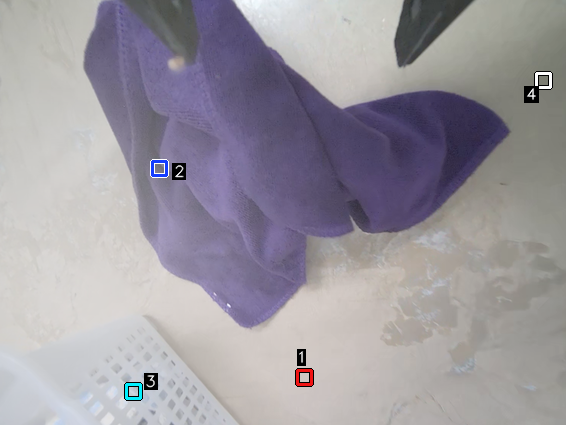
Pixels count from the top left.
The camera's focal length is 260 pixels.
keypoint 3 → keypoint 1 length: 14.2 centimetres
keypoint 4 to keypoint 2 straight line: 25.3 centimetres
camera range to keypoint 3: 20.4 centimetres
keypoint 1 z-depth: 23.3 centimetres
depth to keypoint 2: 19.8 centimetres
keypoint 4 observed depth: 14.2 centimetres
